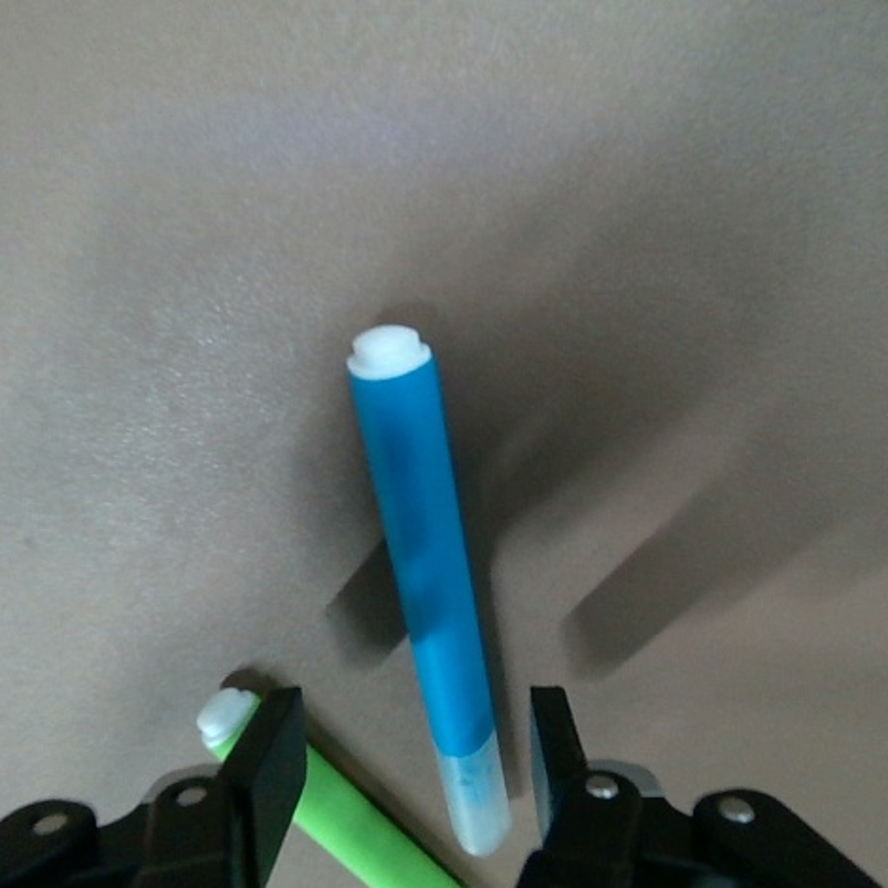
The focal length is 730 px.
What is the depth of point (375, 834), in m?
0.191
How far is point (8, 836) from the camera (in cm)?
10.3
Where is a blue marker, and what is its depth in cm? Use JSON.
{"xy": [420, 565], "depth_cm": 13.8}
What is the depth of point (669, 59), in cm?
11.3
